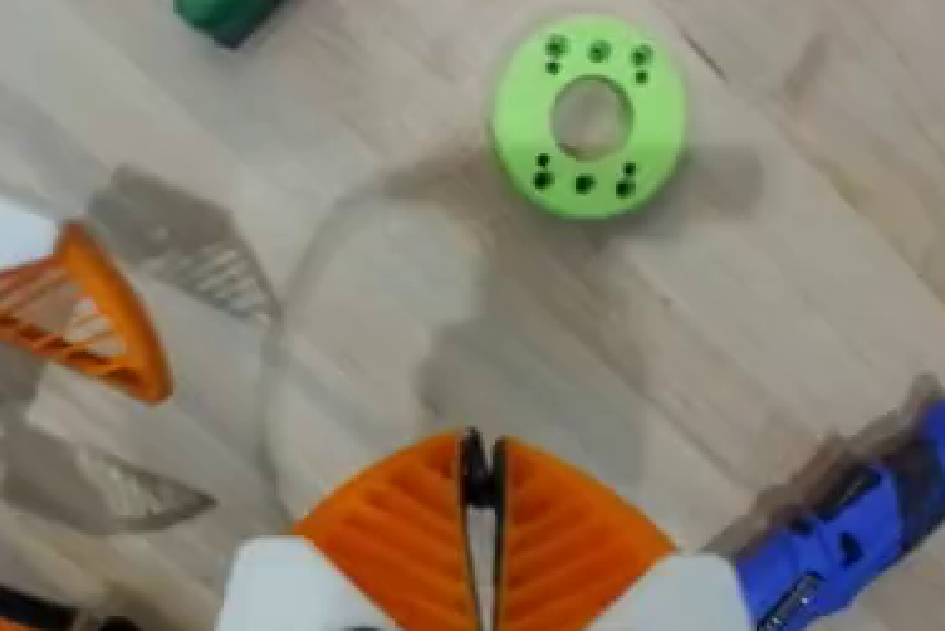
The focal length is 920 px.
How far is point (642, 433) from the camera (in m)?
0.471
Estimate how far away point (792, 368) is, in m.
0.464
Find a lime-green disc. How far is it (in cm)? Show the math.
Pixel: (581, 49)
Edge pixels: (493, 116), (684, 116)
Span in pixels = 684 − 493 = 191 px
Actual span ≈ 8.6 cm
Distance = focal length × actual span / span in pixels = 920 × 8.6 / 191 = 41.4 cm
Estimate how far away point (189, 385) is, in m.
0.458
